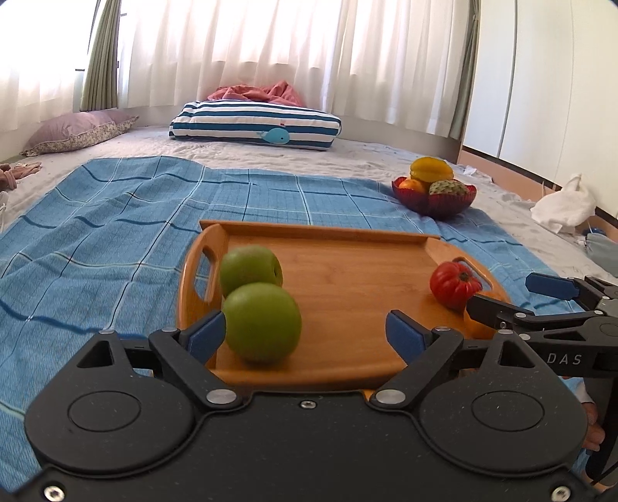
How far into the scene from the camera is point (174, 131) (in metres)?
1.054

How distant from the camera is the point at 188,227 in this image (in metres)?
0.396

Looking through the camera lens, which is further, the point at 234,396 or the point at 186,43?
the point at 186,43

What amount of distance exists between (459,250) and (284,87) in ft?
4.686

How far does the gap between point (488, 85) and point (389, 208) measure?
135.8cm

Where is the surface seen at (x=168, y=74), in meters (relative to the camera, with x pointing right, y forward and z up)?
(-0.817, 1.333, 0.989)

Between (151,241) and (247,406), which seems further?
(151,241)

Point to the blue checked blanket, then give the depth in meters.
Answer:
(97, 232), 0.321 meters

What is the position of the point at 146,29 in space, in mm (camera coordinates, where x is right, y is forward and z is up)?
(-959, 1142, 1270)

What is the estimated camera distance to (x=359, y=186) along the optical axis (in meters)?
0.689

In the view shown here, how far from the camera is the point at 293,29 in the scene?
134.5cm

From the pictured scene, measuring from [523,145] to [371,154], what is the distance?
78.9 centimetres

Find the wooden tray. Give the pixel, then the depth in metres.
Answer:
[348, 294], 0.308 metres

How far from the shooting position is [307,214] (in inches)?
19.86

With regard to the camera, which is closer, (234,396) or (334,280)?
(234,396)

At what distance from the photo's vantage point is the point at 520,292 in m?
0.342

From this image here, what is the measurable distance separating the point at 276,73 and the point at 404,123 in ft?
2.783

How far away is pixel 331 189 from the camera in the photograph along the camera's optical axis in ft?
2.125

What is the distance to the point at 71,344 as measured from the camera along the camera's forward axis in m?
0.174
